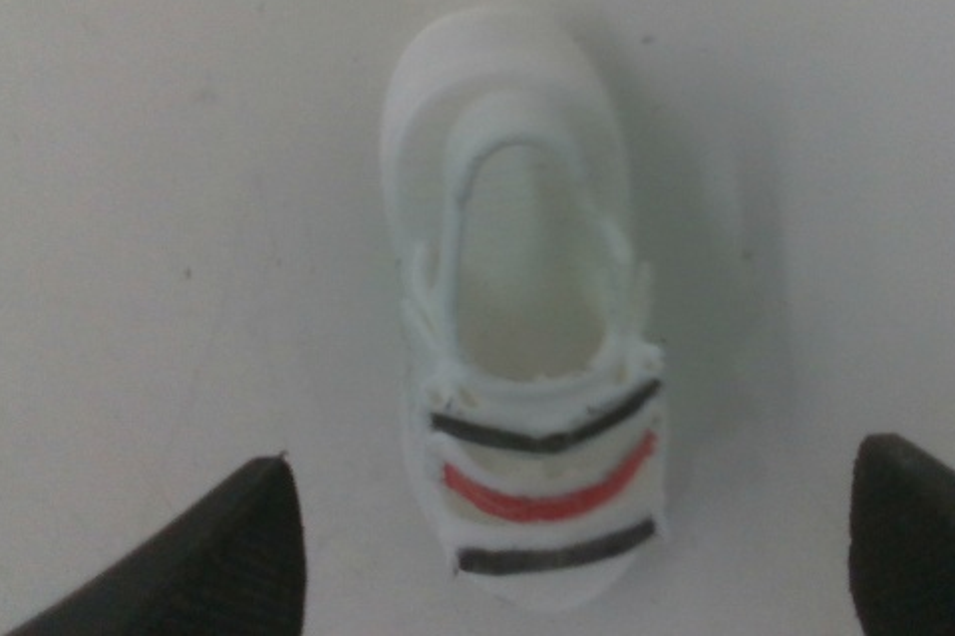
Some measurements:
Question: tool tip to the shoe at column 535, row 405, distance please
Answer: ~52 millimetres.

